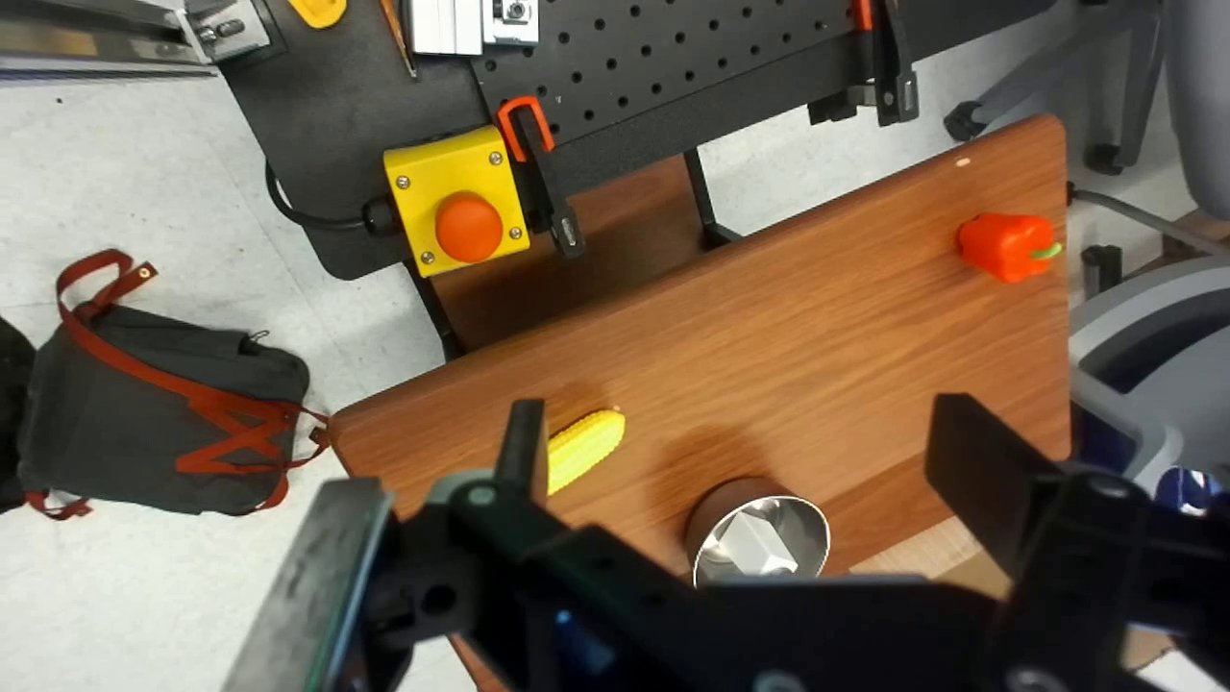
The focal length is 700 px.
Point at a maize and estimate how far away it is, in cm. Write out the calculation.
Pixel: (583, 449)
Edge pixels: (567, 427), (594, 466)
Apparent size = √((594 − 567)² + (466 − 427)²) = 47 px
Real size ≈ 3.6 cm
Depth = focal length × real size ÷ apparent size = 700 × 3.6 ÷ 47 = 53.6 cm
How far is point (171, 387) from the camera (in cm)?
105.4
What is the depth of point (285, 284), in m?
1.141
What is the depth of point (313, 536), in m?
0.102
